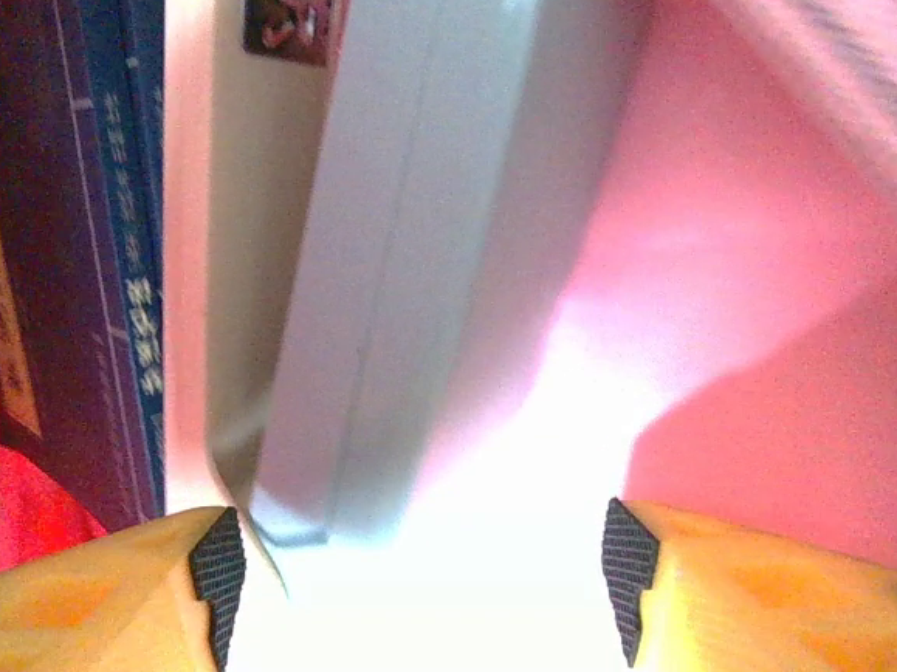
Which of right or left would make the claim 'the dark blue book at (54, 209) isn't on the gripper's ___' the truth, judging by the camera view? Right.
Would you need to add to the dark blue book at (54, 209)'s x-coordinate to reach the centre's x? Yes.
